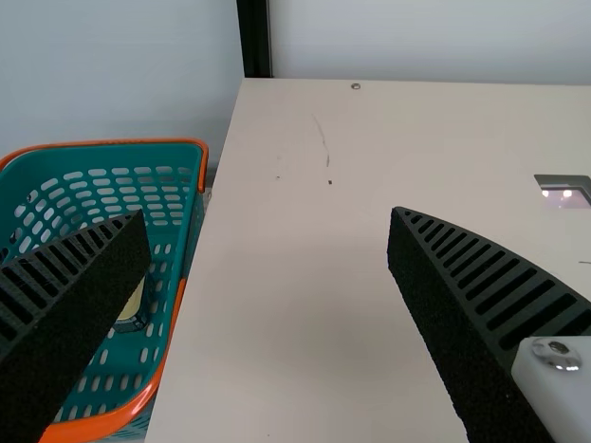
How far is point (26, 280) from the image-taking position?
8.5 centimetres

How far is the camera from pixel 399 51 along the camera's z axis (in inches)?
21.90

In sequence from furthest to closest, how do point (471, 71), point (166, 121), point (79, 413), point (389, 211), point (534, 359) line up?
point (166, 121)
point (471, 71)
point (79, 413)
point (389, 211)
point (534, 359)

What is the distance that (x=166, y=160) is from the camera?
0.550m

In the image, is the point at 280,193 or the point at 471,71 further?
the point at 471,71

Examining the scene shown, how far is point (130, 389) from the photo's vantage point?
0.481 metres

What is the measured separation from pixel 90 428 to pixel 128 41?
0.537m

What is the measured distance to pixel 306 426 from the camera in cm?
25.2

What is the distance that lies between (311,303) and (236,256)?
0.083m

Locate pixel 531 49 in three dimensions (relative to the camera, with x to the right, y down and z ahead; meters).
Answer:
(0.354, -0.258, 0.547)

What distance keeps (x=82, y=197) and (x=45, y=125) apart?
23.8 centimetres

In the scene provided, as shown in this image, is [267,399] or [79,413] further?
[79,413]

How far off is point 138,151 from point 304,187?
286 millimetres

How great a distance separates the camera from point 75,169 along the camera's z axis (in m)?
0.546

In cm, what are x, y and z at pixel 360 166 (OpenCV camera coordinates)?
(7.4, -6.3, 42.2)

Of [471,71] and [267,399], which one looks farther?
[471,71]

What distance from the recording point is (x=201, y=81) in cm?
61.5

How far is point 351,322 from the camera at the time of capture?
11.85 inches

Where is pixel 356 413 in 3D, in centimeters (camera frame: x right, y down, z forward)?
(4.2, 13.2, 25.7)

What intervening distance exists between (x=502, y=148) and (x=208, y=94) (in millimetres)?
464

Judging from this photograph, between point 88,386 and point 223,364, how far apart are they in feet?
1.044

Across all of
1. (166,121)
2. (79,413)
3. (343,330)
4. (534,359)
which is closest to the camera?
(534,359)

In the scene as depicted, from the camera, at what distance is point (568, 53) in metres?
0.548
